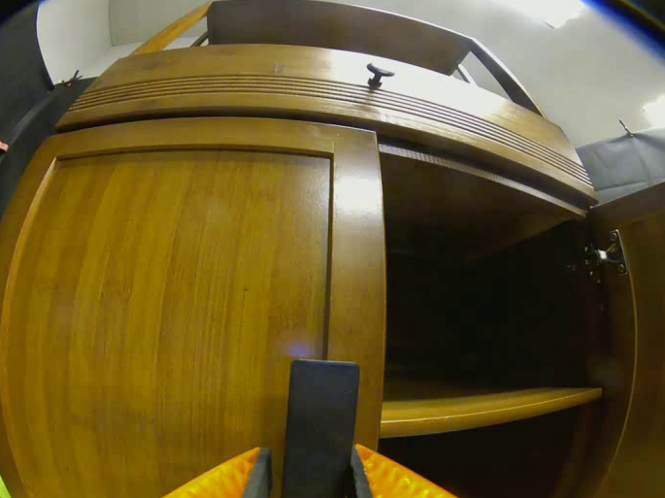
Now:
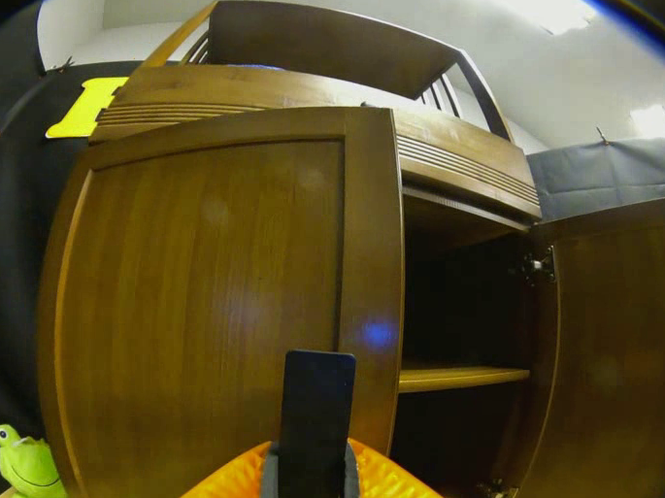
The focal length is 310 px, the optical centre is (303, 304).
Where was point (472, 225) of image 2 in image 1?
[521, 214]
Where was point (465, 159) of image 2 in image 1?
[506, 131]
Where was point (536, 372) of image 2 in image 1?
[610, 390]
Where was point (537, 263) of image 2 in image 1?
[602, 253]
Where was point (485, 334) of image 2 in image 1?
[546, 349]
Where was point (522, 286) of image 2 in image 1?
[587, 284]
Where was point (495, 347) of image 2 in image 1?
[559, 364]
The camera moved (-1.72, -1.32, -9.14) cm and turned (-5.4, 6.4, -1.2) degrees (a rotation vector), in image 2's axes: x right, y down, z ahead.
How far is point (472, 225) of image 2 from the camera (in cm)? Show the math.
In image 1: (521, 214)
Lens distortion: too large to triangulate
Depth by eye ≈ 37.0 cm
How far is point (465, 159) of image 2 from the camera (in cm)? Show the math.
In image 1: (506, 131)
Lens distortion: too large to triangulate
Depth by eye ≈ 31.4 cm
